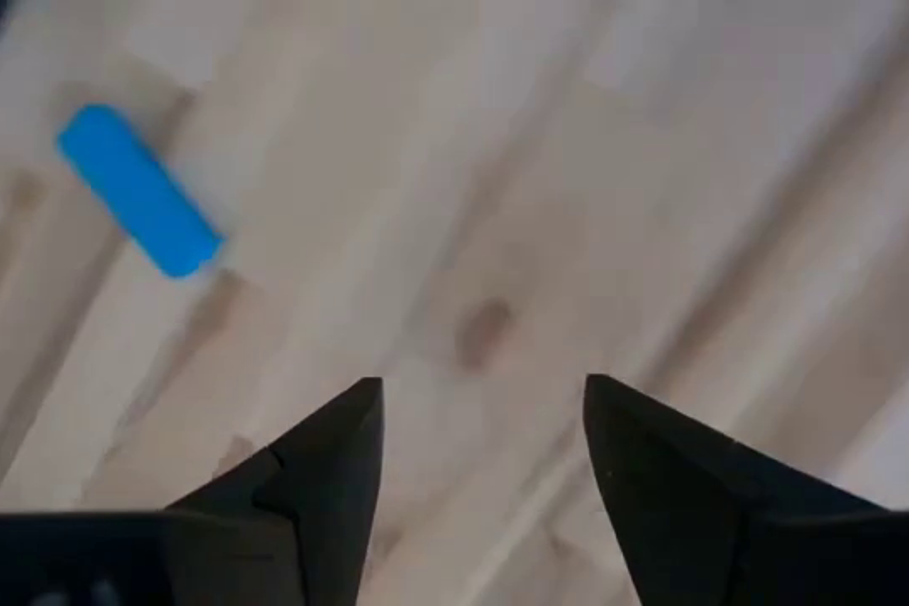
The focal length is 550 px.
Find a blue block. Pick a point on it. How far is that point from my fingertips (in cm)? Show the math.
Where the fingertips would meet: pixel (491, 397), depth ≈ 10.9 cm
Blue block: pixel (115, 162), depth ≈ 22.3 cm
Ahead = object depth − fingertip depth = 22.3 − 10.9 = 11.4 cm
Right of the fingertips ≈ -14.4 cm
Down from the fingertips ≈ -7.7 cm
Straight-line distance = √(ahead² + right² + down²) = √(11.4² + (-14.4)² + (-7.7)²) = 19.9 cm
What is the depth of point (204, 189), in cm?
23.5
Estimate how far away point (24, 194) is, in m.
0.244
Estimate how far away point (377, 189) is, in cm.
22.8
